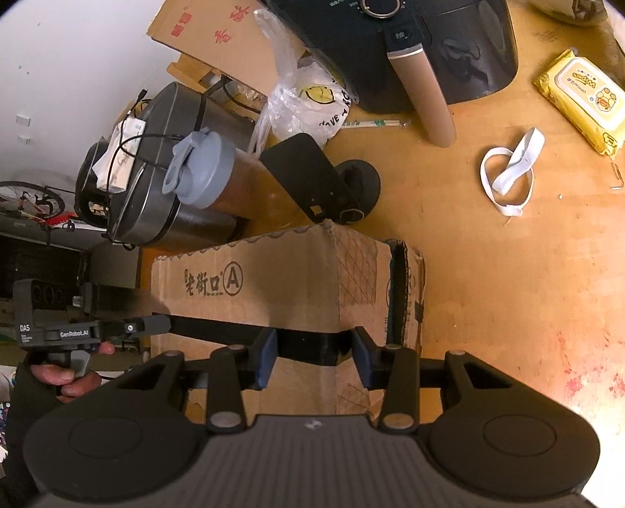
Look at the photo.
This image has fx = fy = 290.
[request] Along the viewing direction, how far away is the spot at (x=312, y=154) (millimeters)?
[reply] about 280 millimeters
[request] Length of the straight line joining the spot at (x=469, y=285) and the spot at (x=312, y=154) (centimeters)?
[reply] about 21.1 centimeters
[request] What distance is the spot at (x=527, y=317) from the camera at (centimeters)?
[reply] about 23.3 centimeters
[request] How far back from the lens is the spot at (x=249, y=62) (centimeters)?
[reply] about 43.3 centimeters
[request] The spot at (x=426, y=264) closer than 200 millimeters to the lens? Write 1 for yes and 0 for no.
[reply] 0
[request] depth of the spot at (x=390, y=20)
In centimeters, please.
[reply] about 19.2 centimeters
